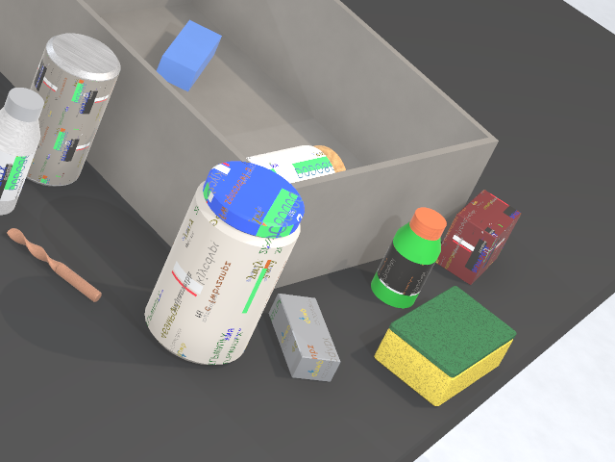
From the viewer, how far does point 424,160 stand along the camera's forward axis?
71.83 inches

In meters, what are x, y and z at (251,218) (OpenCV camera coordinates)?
(-0.043, -0.009, 1.586)

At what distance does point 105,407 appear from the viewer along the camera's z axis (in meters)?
1.58

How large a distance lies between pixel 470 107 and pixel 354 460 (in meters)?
0.65

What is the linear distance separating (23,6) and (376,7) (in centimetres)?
54.9

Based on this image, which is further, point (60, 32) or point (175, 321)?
point (60, 32)

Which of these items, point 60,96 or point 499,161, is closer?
point 60,96

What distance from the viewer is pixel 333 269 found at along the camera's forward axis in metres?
1.85

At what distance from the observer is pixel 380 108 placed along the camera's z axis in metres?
1.98

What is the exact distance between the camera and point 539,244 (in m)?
2.02

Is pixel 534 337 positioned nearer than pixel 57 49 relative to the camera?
No

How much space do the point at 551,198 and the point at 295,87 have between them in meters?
0.29

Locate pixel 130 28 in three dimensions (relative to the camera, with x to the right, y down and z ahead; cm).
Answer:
(-17.7, -20.2, 204.7)

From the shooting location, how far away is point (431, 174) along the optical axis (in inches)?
72.95

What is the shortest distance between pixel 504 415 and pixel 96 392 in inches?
75.65

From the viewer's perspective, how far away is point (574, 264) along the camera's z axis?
2.02 m

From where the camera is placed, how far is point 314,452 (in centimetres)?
163.5
